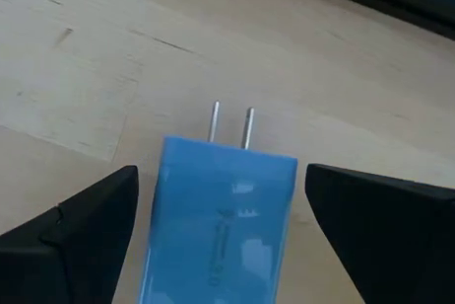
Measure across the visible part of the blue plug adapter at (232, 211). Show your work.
True size ≈ 4.5 cm
Edge pixels: (153, 200), (289, 219)
Size in the image = sqrt((289 - 153)^2 + (219 - 200)^2) = 137 px
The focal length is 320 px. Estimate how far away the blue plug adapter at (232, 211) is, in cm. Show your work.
Depth = focal length * true size / size in the image = 320 * 4.5 / 137 = 10.5 cm
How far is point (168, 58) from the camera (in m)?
0.130
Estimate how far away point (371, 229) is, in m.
0.075
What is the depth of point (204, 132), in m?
0.129
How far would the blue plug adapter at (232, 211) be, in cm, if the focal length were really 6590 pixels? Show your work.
Depth = focal length * true size / size in the image = 6590 * 4.5 / 137 = 216.5 cm
